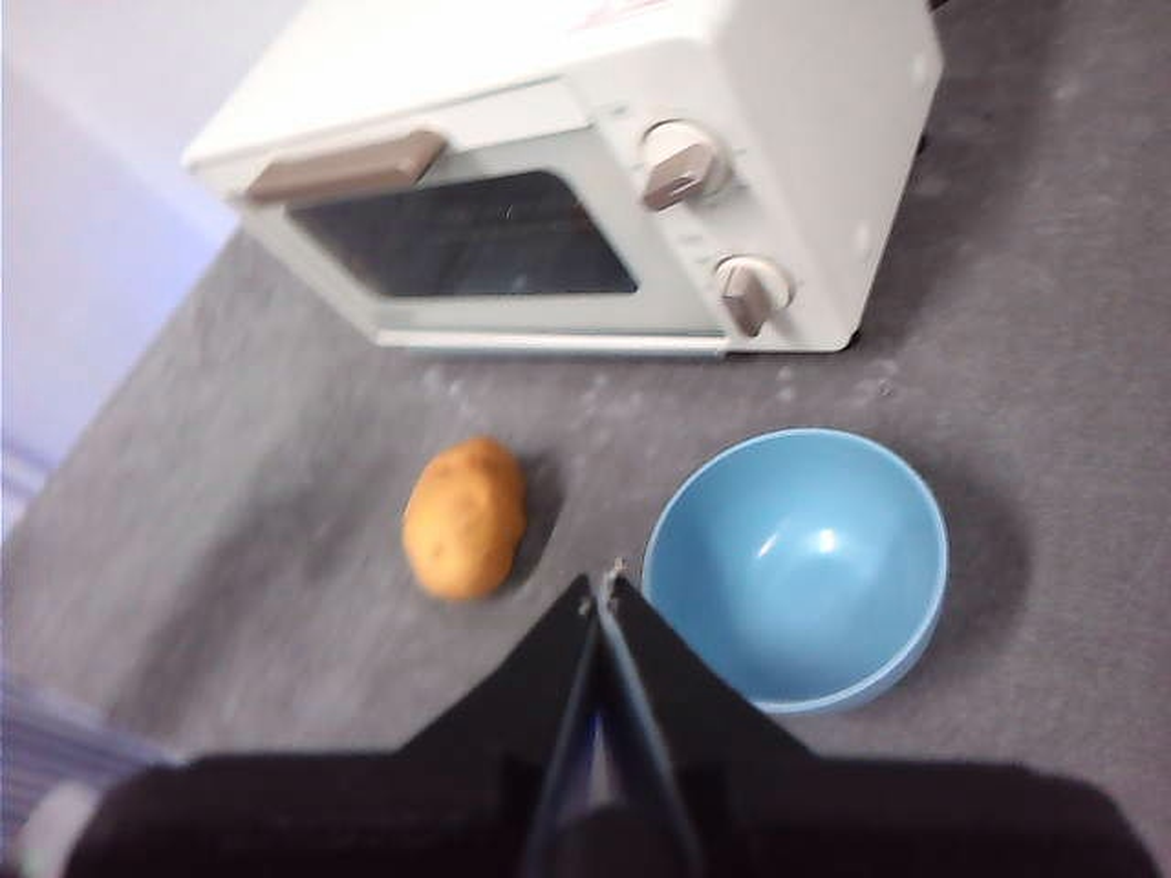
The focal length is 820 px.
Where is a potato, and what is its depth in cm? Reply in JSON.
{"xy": [465, 507], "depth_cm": 43.3}
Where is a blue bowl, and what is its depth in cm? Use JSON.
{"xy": [794, 566], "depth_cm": 37.8}
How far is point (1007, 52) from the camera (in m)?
0.502
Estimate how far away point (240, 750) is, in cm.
48.6
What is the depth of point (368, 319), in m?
0.594
